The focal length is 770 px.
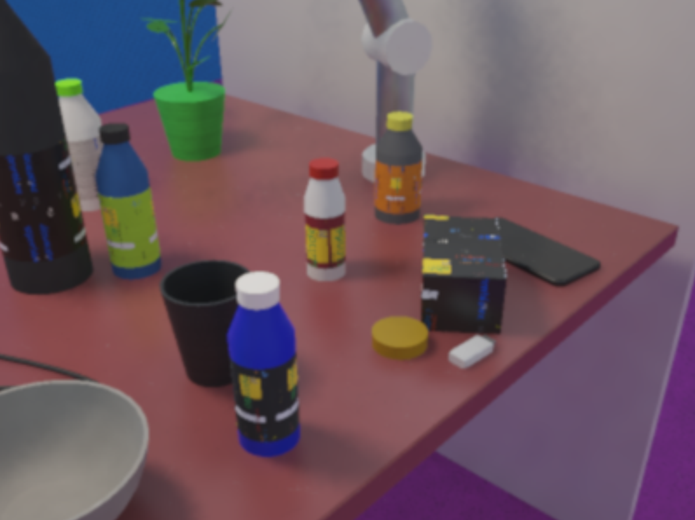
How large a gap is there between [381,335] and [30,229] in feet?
1.212

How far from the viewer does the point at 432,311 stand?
733mm

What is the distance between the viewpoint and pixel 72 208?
2.621 feet

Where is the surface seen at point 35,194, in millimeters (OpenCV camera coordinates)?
(-307, -64, 762)

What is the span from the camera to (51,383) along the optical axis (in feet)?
1.889

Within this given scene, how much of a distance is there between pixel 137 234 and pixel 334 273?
213 millimetres

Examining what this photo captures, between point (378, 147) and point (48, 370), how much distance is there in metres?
0.454

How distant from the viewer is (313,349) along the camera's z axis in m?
0.719

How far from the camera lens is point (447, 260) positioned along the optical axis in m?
0.740

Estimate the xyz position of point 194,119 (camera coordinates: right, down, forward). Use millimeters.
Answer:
(-218, -199, 1109)

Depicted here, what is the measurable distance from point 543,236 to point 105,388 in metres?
0.544

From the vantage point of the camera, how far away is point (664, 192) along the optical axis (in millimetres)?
1011

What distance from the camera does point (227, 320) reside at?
24.91 inches

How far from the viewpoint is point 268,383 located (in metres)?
0.558

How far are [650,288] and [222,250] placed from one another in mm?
595

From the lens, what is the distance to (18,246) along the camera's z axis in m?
0.785

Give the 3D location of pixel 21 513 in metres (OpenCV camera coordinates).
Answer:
(-0.231, 0.180, 0.537)
